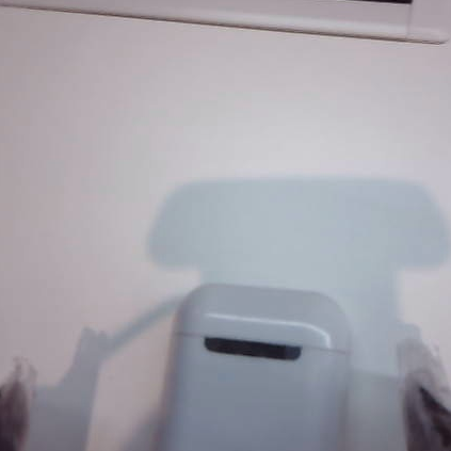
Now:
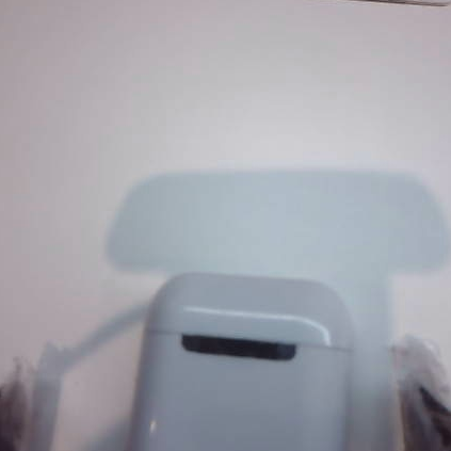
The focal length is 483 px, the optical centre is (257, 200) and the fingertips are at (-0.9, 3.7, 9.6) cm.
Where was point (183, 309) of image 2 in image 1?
[206, 315]
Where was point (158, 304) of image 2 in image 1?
[184, 311]
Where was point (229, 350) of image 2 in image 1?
[244, 351]
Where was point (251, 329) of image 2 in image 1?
[262, 333]
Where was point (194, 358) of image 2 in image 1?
[215, 358]
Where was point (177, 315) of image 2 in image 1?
[200, 320]
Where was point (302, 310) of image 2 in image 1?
[306, 317]
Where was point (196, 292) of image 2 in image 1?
[217, 301]
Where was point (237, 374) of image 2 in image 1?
[250, 372]
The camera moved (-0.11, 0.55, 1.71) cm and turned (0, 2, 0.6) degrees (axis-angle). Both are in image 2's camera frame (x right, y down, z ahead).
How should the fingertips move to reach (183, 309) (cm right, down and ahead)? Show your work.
Match in image 1: (206, 315)
Lens distortion: small
Corrected for the turn = (206, 315) rotated by (0, -2, -0.6) degrees = (190, 316)
Parallax in x = 190 − 183 = 7 px, too small to triangulate
Estimated depth ≈ 9.7 cm
Right of the camera = (x − centre x) × depth ÷ focal length = (183 − 257) × 9.7 ÷ 483 = -1.5 cm
Down from the camera = (y − centre y) × depth ÷ focal length = (309 − 200) × 9.7 ÷ 483 = 2.2 cm
From the fingertips = (right, down, depth) − fingertips = (-1.5, 2.2, 9.7) − (-0.9, 3.7, 9.6) = (-0.6, -1.5, 0.1) cm
Between the fingers? maybe
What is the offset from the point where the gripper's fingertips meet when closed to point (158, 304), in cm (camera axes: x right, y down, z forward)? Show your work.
Match in image 1: (184, 311)
Lens distortion: small
Corrected for the turn = (184, 311) rotated by (0, -2, -0.6) degrees = (168, 313)
Parallax in x = 168 − 158 = 10 px
Pixels from centre = 168 − 257 = -89 px
Depth = (focal length × move right − pixels from centre × move ahead) ÷ parallax = (483 × (-0.11) − (-89) × 1.71) ÷ 10 = (-53.13 − (-152.19)) ÷ 10 = 99.06 ÷ 10 = 9.9 cm
Right of the camera = (x − centre x) × depth ÷ focal length = (158 − 257) × 9.9 ÷ 483 = -2.0 cm
Down from the camera = (y − centre y) × depth ÷ focal length = (304 − 200) × 9.9 ÷ 483 = 2.1 cm
From the fingertips = (right, down, depth) − fingertips = (-2.0, 2.1, 9.9) − (-0.9, 3.7, 9.6) = (-1.1, -1.6, 0.3) cm
Between the fingers? maybe
